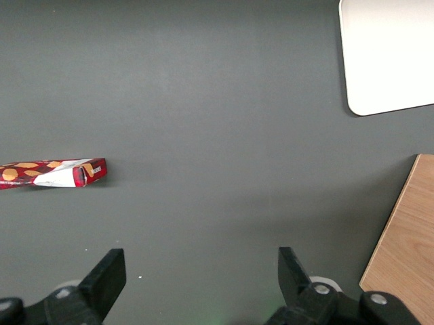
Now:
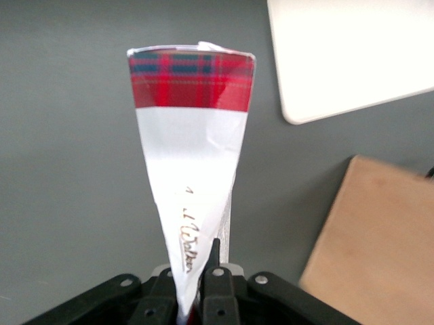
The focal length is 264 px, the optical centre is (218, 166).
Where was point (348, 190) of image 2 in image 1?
[413, 185]
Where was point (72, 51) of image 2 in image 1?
[177, 43]
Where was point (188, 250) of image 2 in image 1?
moved
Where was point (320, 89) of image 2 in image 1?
[385, 85]
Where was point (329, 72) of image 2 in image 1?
[394, 70]
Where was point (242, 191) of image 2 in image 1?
[304, 177]
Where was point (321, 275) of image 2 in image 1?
[383, 273]
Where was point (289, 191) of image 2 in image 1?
[350, 182]
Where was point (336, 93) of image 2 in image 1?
[401, 91]
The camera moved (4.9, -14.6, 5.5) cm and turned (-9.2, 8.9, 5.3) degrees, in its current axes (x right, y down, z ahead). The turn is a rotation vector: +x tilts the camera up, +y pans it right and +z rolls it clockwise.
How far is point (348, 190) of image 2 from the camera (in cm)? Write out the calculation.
Same point in image 1: (413, 185)
Lens distortion: small
Without the rotation = (413, 185) rotated by (9.2, -8.9, -5.3) degrees = (356, 128)
Shift in y = 128 - 190 = -62 px
Pixels from centre = 128 - 166 = -38 px
Depth = (focal length * move down - pixels from centre * move ahead) / shift = (264 * (-14.6) - (-38) * 5.5) / (-62) = (-3854.4 - (-209)) / (-62) = -3645.4 / (-62) = 58.8 cm
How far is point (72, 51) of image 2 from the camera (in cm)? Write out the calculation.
Same point in image 1: (177, 43)
Lens distortion: small
Without the rotation = (177, 43) rotated by (9.2, -8.9, -5.3) degrees = (112, -13)
Shift in y = -13 - 51 = -64 px
Pixels from centre = -13 - 166 = -179 px
Depth = (focal length * move down - pixels from centre * move ahead) / shift = (264 * (-14.6) - (-179) * 5.5) / (-64) = (-3854.4 - (-984.5)) / (-64) = -2869.9 / (-64) = 44.8 cm
